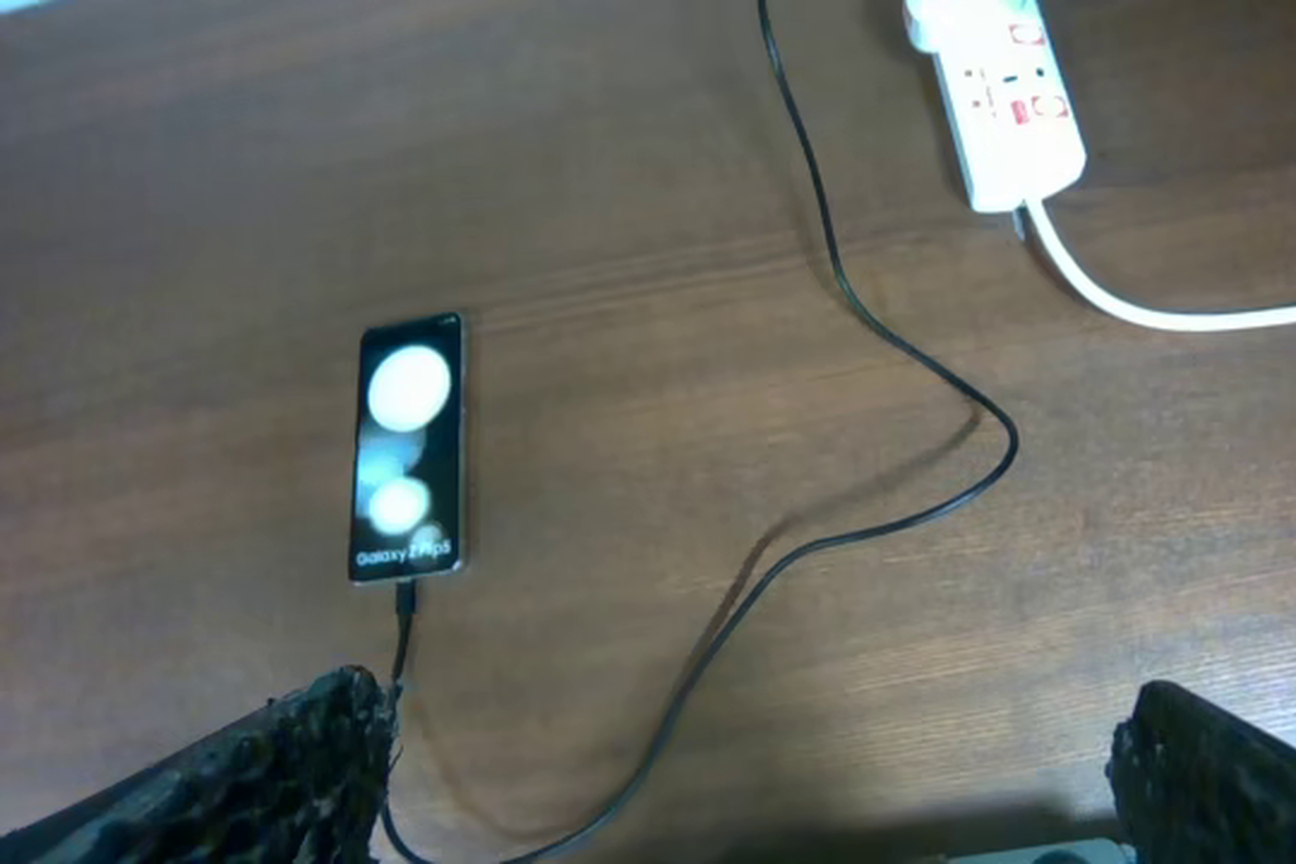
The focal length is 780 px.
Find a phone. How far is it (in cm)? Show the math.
Pixel: (409, 466)
Edge pixels: (406, 322), (406, 577)
Size in pixels = 577 - 322 = 255 px
Actual size ≈ 16.2 cm
Distance = focal length × actual size / size in pixels = 780 × 16.2 / 255 = 49.6 cm
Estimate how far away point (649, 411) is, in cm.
45.4
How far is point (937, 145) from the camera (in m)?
0.479
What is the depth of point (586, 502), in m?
0.443
